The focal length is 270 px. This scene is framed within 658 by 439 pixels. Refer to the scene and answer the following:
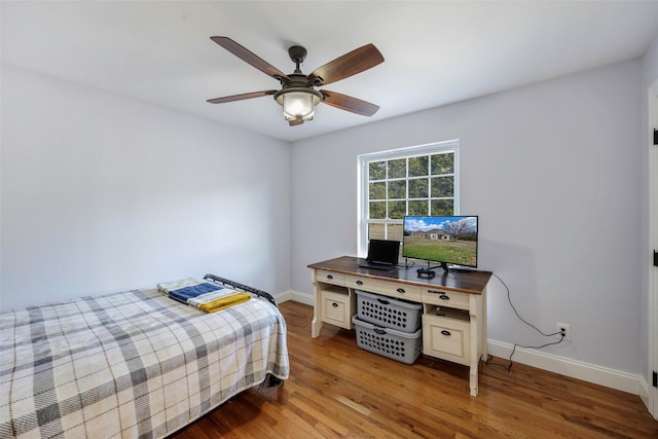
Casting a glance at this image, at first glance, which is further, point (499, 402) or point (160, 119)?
point (160, 119)

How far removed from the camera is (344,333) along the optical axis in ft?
9.84

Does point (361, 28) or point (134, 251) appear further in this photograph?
point (134, 251)

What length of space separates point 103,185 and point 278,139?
2.15 meters

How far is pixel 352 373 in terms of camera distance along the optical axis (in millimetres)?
2244

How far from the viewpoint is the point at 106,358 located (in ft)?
4.45

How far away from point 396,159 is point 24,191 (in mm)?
3335

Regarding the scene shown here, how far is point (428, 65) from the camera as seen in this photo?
78.9 inches

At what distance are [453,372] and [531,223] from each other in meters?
1.40

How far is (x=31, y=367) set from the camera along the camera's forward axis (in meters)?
1.25

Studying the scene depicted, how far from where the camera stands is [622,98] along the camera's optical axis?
6.51ft

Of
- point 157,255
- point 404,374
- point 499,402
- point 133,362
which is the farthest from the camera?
point 157,255

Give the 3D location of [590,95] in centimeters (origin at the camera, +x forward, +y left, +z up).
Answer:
(208, -199, 95)

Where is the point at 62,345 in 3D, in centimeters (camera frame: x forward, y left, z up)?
(144, 140, -66)

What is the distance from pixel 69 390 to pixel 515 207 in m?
3.11

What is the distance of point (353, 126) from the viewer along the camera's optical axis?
11.2 feet

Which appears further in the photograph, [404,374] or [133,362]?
[404,374]

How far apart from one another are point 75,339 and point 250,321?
0.93 metres

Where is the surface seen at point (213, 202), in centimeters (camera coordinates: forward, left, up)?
(322, 136, 21)

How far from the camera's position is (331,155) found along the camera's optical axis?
3.66 m

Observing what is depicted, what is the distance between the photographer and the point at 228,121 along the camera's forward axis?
322 cm

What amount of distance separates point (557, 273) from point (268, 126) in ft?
10.7

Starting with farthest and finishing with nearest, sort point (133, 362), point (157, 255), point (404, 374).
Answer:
point (157, 255) → point (404, 374) → point (133, 362)
